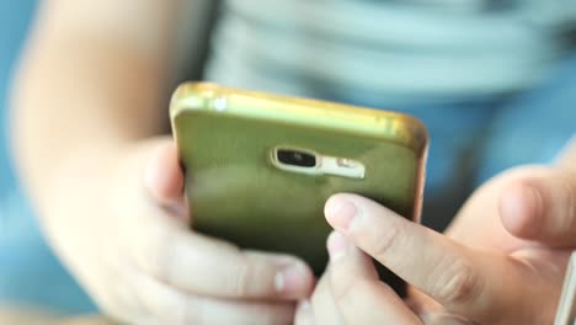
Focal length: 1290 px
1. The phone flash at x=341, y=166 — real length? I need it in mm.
14 mm
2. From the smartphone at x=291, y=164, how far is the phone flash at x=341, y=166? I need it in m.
0.017 m
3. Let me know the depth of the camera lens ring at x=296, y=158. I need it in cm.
39.4 cm
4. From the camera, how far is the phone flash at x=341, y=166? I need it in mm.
389 mm
